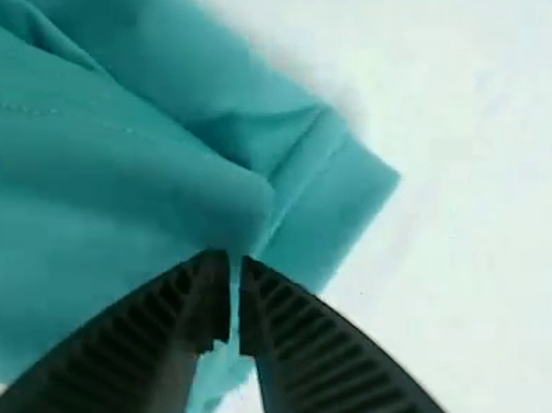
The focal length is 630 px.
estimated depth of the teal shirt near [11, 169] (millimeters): 138
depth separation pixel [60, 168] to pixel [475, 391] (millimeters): 60
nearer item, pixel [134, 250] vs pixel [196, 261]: pixel [196, 261]
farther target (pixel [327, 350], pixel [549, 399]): pixel [549, 399]
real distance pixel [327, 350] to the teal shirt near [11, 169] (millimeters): 82
